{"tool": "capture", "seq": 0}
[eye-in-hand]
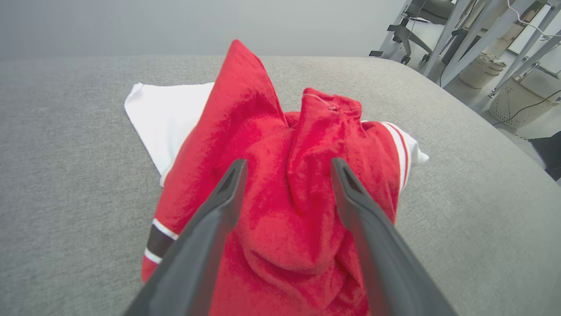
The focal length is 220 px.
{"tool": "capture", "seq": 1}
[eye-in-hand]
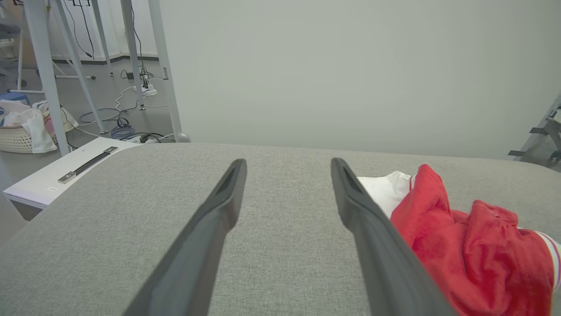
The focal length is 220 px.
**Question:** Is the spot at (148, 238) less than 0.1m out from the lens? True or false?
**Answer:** false

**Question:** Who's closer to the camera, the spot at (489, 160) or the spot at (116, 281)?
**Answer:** the spot at (116, 281)

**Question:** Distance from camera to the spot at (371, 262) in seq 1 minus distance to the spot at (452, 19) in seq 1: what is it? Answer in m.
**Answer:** -0.452m

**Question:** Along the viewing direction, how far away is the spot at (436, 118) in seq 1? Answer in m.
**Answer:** 0.658m

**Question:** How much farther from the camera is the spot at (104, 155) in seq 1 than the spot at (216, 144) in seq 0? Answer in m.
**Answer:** 0.570m

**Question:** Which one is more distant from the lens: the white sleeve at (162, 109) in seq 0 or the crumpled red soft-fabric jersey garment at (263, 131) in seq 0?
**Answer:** the white sleeve

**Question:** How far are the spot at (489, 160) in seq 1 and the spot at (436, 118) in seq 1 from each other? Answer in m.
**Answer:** 0.200m

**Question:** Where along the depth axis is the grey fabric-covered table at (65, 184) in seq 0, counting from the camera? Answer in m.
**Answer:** 0.144m

